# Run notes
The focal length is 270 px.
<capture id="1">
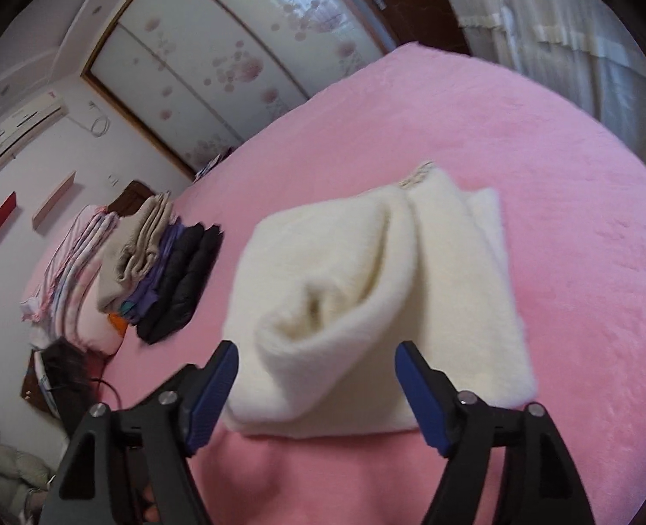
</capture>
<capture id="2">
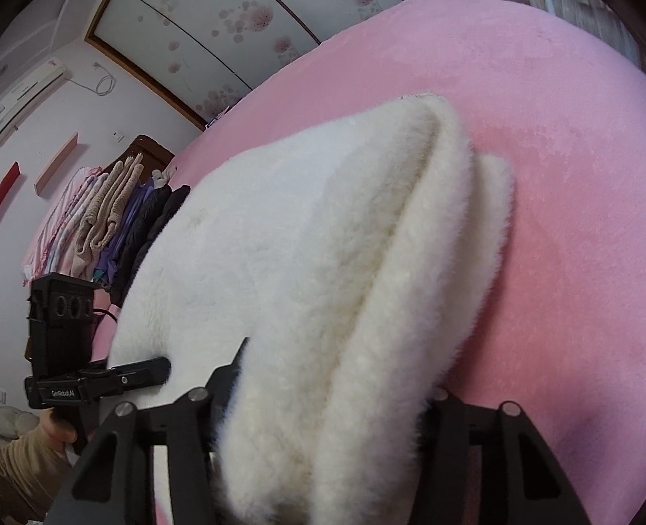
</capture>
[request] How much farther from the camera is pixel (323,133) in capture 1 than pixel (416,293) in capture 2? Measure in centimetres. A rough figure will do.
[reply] 64
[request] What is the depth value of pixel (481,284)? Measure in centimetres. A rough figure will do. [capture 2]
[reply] 9
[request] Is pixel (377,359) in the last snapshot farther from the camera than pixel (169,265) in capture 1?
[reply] no
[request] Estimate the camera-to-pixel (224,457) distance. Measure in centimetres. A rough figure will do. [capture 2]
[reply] 6
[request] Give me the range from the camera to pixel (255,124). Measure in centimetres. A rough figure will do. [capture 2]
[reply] 57
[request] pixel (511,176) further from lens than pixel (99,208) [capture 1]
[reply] no
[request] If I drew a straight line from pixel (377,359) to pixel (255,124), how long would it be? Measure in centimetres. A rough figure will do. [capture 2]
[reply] 65
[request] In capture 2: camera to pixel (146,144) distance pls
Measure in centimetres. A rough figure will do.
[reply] 157
